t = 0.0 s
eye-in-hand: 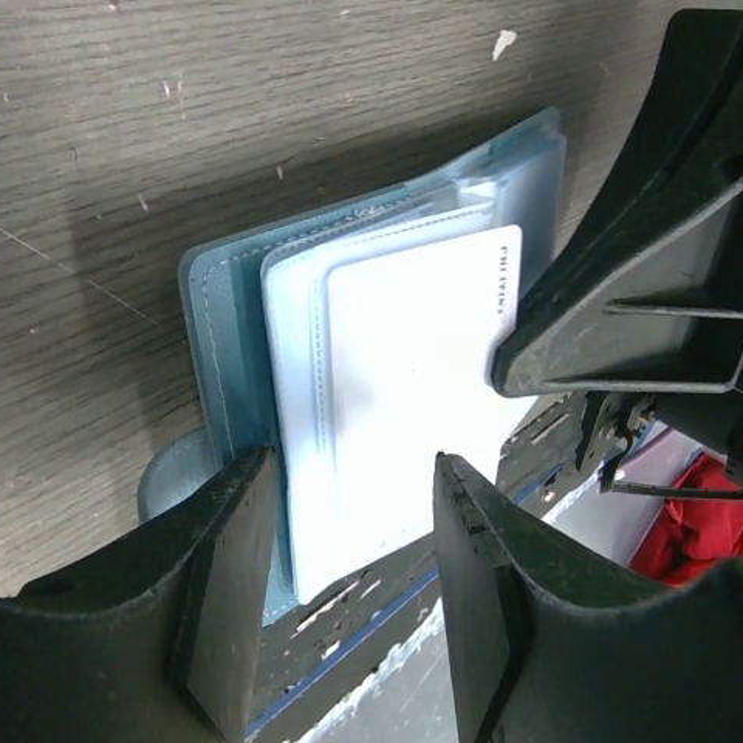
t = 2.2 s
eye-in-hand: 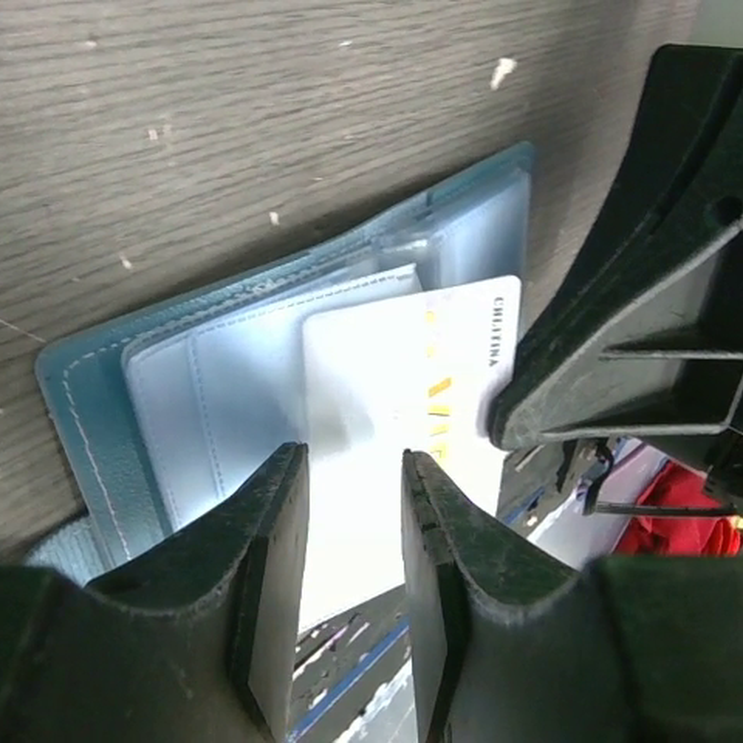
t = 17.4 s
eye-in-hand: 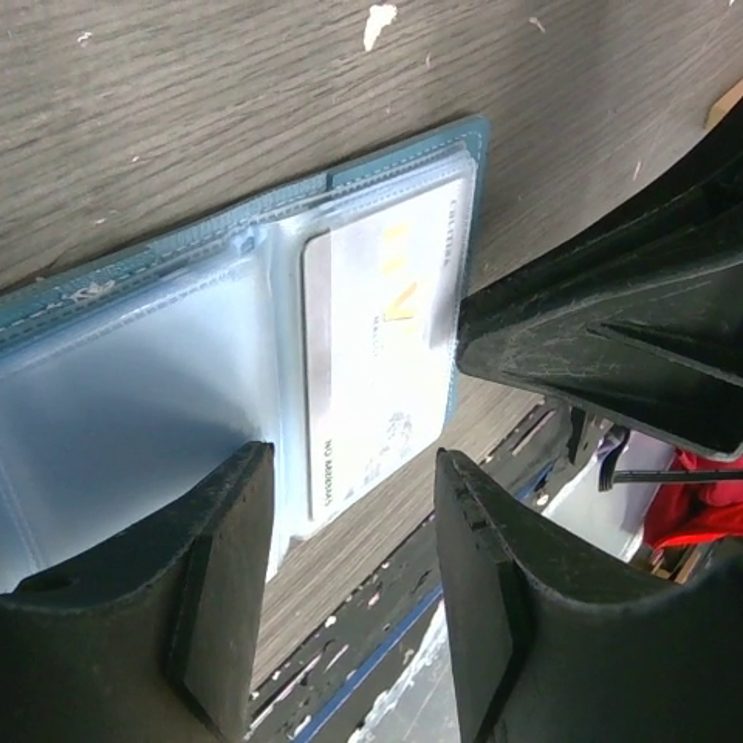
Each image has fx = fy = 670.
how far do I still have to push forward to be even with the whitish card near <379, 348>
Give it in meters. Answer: 0.032
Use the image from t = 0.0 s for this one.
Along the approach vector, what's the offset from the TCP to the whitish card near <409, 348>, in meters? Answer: 0.023
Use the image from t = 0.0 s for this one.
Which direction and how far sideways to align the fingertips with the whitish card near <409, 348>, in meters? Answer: 0.014 right
